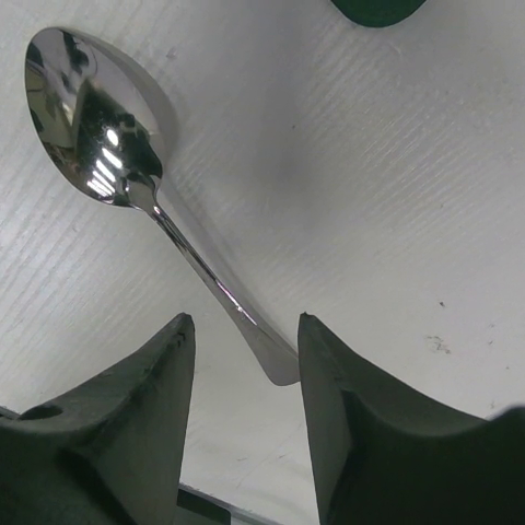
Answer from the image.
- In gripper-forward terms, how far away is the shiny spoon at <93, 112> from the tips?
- Approx. 1.8 inches
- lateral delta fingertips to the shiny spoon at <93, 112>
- Left 1.8 inches
